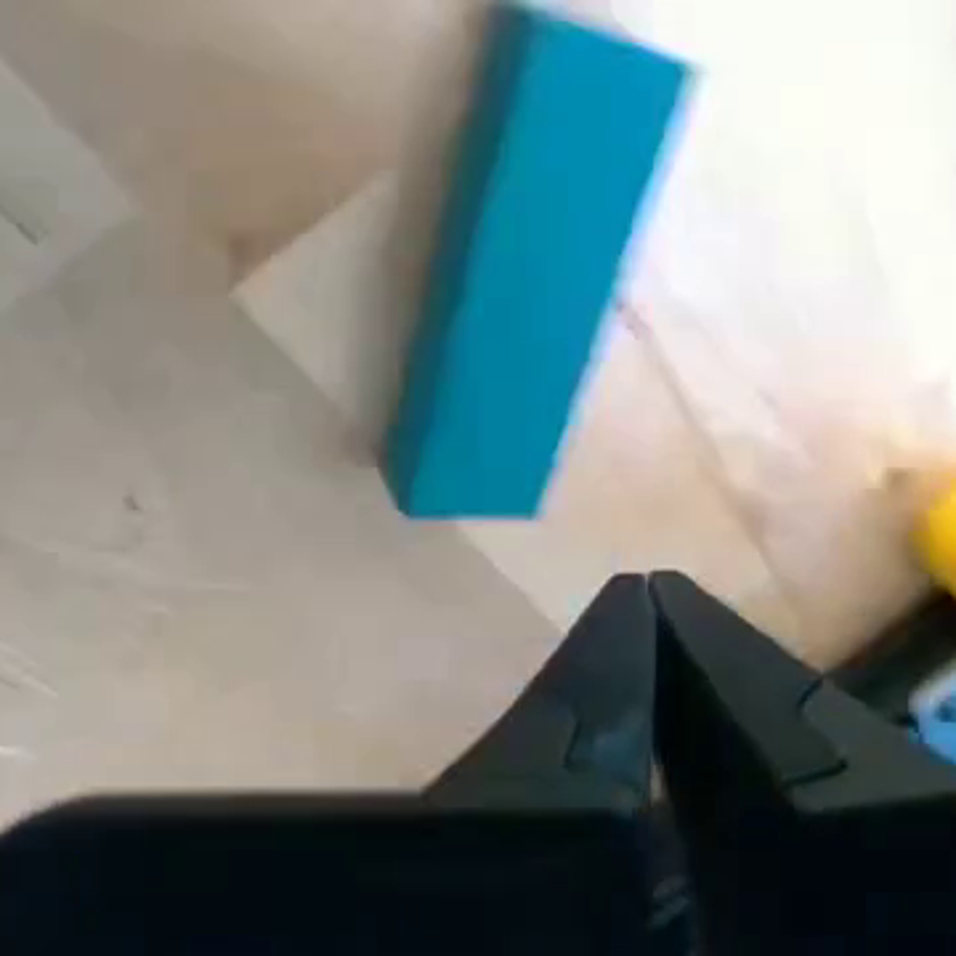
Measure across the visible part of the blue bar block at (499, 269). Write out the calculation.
Actual size ≈ 2.8 cm
Edges: (431, 249), (612, 303)
Apparent size = √((612 − 431)² + (303 − 249)²) = 189 px
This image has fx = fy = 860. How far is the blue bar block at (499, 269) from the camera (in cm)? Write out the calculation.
Distance from the camera = focal length × actual size ÷ apparent size = 860 × 2.8 ÷ 189 = 12.7 cm
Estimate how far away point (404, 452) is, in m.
0.139
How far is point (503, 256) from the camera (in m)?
0.120
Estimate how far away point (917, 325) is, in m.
0.180
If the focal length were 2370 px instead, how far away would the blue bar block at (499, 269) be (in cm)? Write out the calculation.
Distance from the camera = focal length × actual size ÷ apparent size = 2370 × 2.8 ÷ 189 = 35.1 cm
